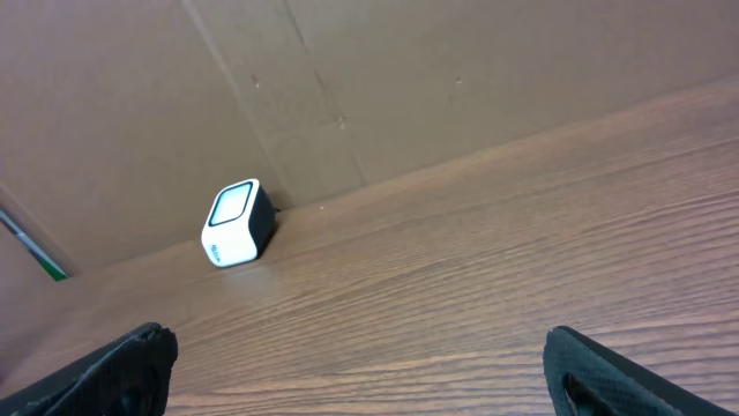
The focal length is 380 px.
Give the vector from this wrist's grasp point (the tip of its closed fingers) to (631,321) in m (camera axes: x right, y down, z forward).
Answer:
(0.187, 0.046, 0.166)

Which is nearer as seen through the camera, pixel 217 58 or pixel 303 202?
pixel 217 58

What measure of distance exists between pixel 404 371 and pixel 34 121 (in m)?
0.817

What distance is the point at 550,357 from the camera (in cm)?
9.3

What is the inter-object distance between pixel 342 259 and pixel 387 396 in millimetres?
214

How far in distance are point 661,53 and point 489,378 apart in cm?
50.3

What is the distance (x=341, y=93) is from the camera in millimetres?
586

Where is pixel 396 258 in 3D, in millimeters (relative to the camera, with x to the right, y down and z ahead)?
(35, 60, 437)

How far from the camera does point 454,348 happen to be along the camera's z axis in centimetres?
29.9

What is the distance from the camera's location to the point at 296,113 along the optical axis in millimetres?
613

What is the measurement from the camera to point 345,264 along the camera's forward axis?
0.469 meters

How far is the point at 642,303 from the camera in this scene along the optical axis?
269 millimetres

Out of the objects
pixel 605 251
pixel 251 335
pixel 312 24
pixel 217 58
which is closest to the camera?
pixel 605 251

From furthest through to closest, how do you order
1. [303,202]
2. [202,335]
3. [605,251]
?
1. [303,202]
2. [202,335]
3. [605,251]

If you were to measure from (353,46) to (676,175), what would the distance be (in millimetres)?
424

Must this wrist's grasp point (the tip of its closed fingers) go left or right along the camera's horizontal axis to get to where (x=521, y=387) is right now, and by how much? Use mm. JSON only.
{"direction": "right", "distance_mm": 105}

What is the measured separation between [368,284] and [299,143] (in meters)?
0.319

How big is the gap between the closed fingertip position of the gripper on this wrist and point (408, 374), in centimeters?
22.5

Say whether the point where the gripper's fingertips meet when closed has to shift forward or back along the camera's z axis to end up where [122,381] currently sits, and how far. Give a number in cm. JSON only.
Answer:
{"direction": "back", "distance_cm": 2.2}

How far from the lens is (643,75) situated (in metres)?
0.511

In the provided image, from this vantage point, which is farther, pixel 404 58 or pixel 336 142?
pixel 336 142

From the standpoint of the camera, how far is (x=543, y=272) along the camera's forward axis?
13.03 inches

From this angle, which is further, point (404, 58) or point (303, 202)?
point (303, 202)

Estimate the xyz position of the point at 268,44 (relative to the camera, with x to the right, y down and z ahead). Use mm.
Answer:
(-148, -244, 564)

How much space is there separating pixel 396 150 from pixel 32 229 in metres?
0.845

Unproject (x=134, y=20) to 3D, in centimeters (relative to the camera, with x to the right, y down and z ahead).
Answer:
(-35.8, -28.8, 57.3)

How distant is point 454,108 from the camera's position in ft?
1.876
